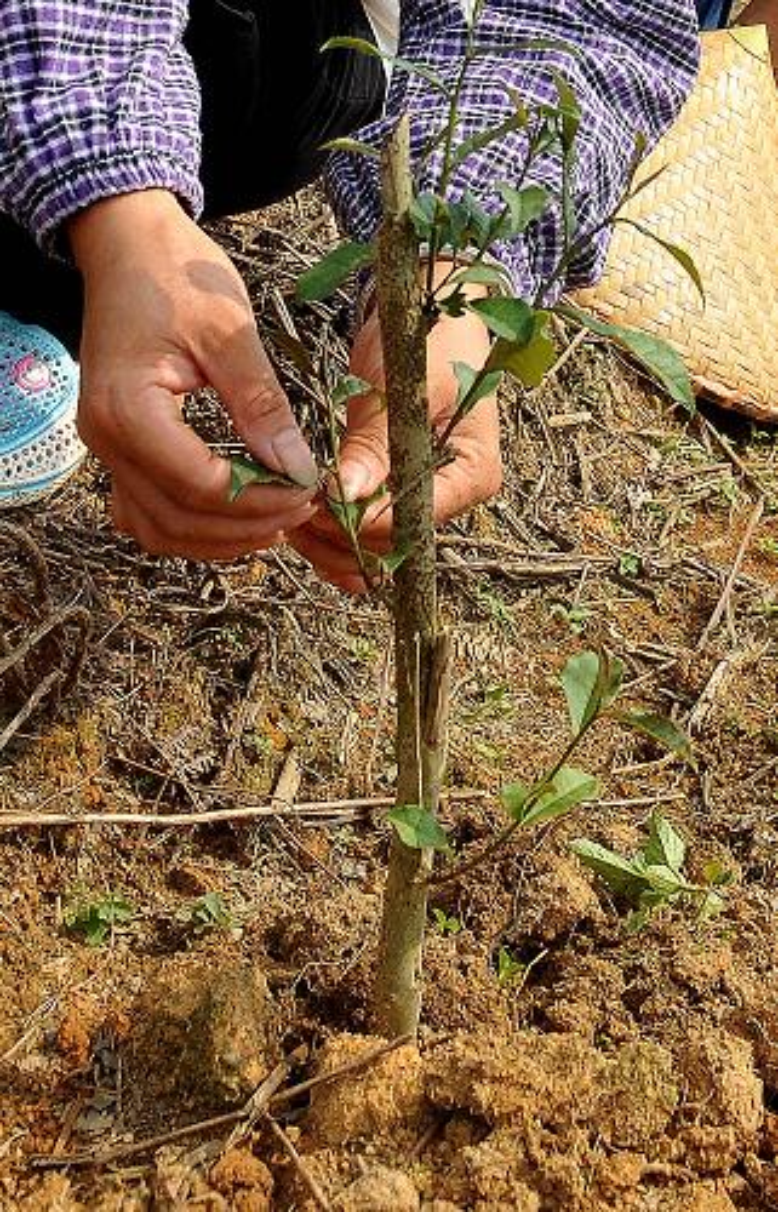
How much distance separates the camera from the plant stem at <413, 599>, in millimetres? Roughly 870 mm from the viewpoint.
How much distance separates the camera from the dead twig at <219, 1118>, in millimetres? Roughly 930 mm from the viewpoint.
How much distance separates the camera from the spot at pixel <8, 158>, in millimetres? Roughly 1044 mm from the viewpoint.
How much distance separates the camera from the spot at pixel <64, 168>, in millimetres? Roughly 1025 mm from the viewpoint.
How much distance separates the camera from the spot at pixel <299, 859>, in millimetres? Roughly 1128 mm from the viewpoint.
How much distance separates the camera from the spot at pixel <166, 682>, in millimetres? Roughly 1206 mm from the viewpoint.
